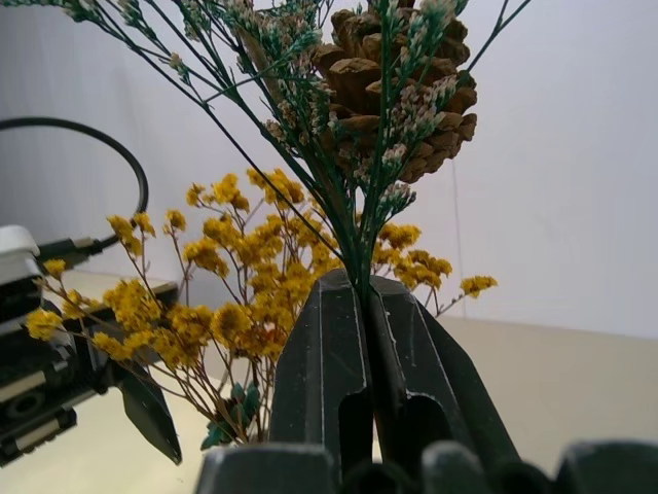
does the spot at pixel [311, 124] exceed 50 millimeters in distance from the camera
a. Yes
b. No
a. Yes
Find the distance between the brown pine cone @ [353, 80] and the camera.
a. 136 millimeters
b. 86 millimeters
b. 86 millimeters
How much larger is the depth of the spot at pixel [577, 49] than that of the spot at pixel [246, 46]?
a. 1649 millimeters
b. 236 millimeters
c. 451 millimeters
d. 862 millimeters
c. 451 millimeters
